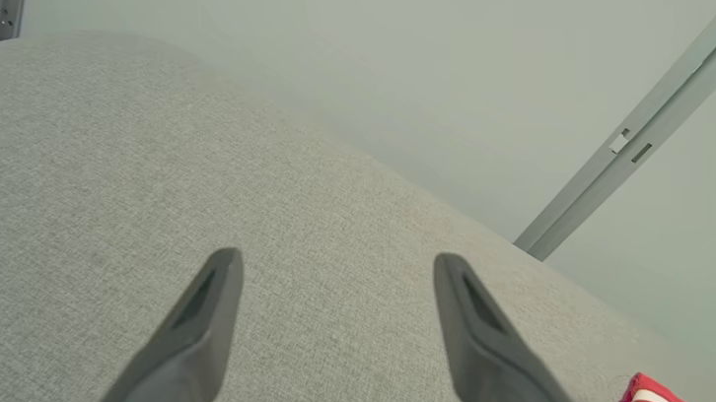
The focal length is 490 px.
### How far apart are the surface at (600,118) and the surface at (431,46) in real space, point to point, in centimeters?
~26.6 centimeters.

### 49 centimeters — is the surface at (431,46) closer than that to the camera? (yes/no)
No.

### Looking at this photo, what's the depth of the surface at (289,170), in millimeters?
~375 millimeters.

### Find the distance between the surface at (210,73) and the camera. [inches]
~18.1 inches.

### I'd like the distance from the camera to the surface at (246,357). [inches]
~8.7 inches.

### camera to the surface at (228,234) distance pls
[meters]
~0.280 meters.

